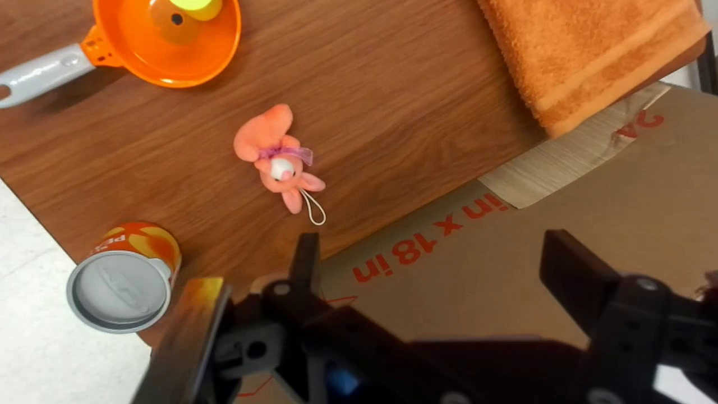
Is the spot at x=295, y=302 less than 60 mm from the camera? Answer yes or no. no
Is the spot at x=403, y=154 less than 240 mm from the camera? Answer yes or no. no
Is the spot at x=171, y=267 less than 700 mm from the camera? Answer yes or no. yes
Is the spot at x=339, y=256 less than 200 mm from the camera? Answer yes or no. no
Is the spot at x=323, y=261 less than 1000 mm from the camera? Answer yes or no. yes
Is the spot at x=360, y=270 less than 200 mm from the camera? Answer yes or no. no
